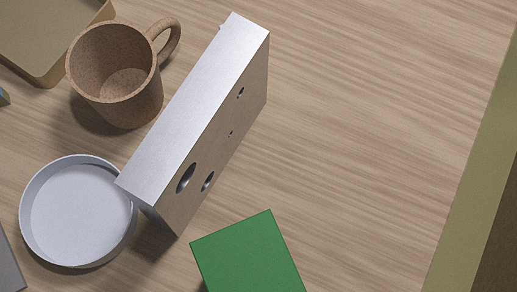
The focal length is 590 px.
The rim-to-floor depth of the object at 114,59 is 7.9 centimetres.
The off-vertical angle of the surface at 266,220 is 90 deg.
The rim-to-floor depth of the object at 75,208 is 2.4 centimetres.
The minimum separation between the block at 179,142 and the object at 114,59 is 4.5 centimetres.
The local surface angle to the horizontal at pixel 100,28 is 85 deg.
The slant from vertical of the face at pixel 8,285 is 90 deg.
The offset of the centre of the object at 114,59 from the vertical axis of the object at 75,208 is 12.2 centimetres.
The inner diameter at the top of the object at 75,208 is 9.7 centimetres.
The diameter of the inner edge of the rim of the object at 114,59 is 7.1 centimetres.
